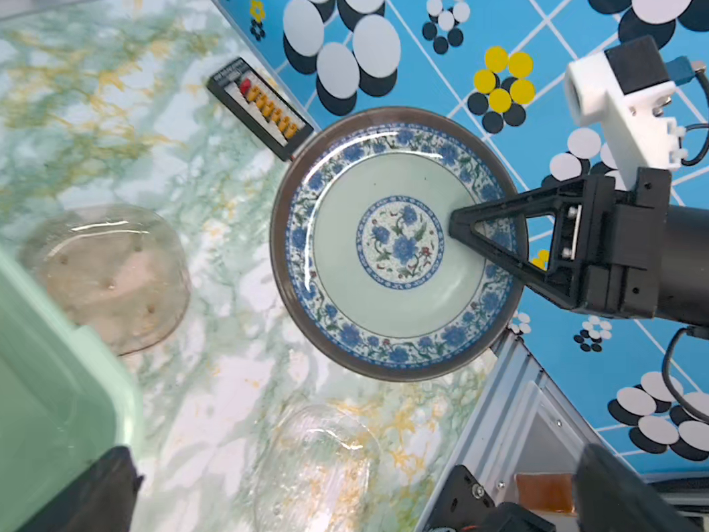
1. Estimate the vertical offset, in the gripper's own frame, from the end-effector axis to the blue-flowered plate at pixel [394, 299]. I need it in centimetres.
7.5 centimetres down.
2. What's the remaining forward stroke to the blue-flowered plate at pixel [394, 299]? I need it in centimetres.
15.4 centimetres.
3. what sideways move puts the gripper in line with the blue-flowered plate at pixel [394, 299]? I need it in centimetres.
2.7 centimetres to the right.
